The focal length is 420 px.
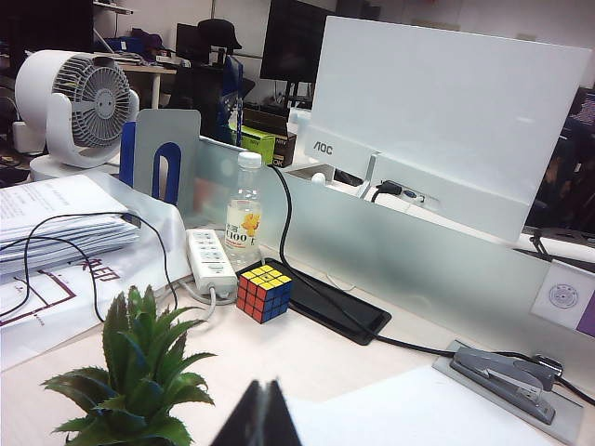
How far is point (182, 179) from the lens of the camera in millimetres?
894

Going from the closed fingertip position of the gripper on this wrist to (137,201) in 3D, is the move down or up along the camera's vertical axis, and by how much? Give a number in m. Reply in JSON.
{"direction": "up", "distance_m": 0.073}

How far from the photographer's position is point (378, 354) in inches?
23.64

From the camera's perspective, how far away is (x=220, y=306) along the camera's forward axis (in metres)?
0.645

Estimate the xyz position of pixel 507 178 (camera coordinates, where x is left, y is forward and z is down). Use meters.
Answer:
(-0.343, 0.714, -0.072)

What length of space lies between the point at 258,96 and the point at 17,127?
14.025ft

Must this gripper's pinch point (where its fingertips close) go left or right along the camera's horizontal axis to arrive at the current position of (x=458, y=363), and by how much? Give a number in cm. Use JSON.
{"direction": "right", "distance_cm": 22.5}

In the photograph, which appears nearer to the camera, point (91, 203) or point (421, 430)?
point (421, 430)

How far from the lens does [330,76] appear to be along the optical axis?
0.938 metres

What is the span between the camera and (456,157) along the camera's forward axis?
2.504 feet

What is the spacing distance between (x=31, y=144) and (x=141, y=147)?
18.72 inches

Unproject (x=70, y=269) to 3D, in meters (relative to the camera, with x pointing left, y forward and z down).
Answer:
(0.334, 0.610, 0.070)

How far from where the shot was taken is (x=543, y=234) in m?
0.854

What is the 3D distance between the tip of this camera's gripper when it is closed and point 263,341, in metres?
0.508

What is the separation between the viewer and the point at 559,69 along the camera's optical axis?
0.631 meters

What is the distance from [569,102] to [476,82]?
145 millimetres

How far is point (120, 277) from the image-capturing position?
62.0cm

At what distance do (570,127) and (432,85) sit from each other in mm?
2750

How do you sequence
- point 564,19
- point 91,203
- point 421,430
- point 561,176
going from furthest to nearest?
point 564,19, point 561,176, point 91,203, point 421,430

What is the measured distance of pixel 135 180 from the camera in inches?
31.45

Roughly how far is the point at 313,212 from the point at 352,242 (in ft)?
0.301

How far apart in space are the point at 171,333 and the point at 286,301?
398mm

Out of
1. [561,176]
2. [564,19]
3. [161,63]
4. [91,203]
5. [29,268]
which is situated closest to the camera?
[29,268]

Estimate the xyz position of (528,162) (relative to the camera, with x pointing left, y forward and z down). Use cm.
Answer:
(-36.5, 68.8, -9.6)

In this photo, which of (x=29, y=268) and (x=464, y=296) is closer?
(x=29, y=268)

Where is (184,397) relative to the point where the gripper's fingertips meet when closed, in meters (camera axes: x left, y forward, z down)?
(0.063, 0.161, 0.069)
